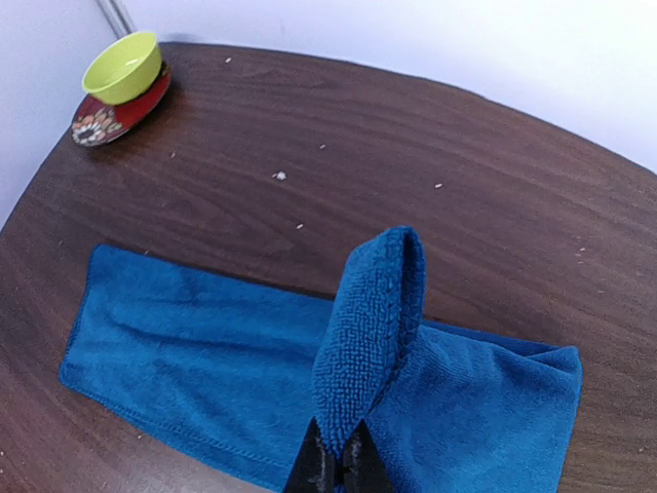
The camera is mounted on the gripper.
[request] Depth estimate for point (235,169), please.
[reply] 312 mm
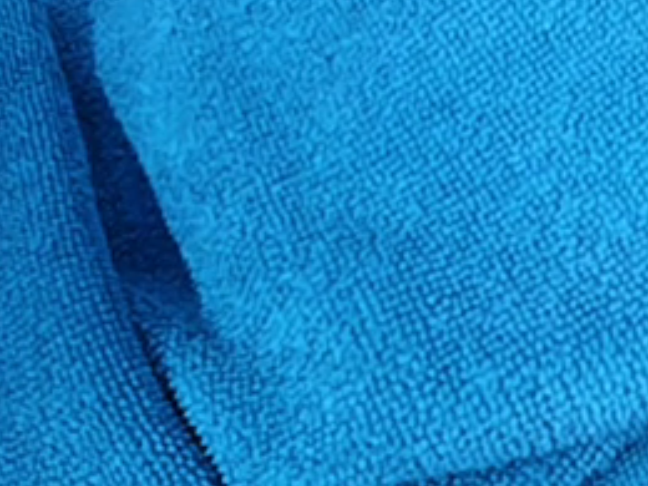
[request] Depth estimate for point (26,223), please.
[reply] 107 mm
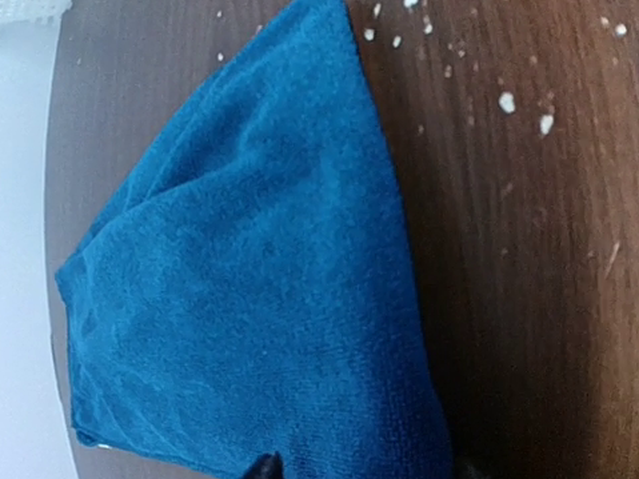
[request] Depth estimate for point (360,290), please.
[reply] 98 mm
